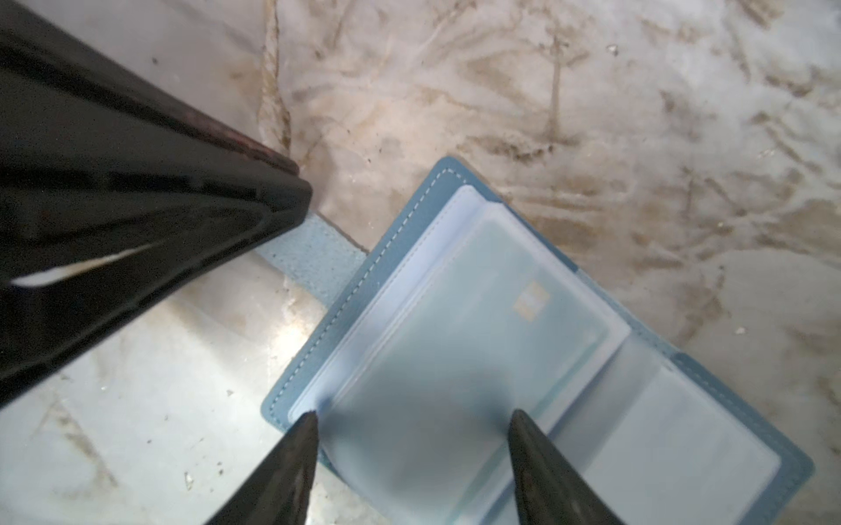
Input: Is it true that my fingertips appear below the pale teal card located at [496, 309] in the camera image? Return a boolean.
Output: True
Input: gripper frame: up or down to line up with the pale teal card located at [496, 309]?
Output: Up
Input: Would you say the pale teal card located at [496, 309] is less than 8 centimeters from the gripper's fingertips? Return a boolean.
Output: True
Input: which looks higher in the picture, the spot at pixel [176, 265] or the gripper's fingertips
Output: The spot at pixel [176, 265]
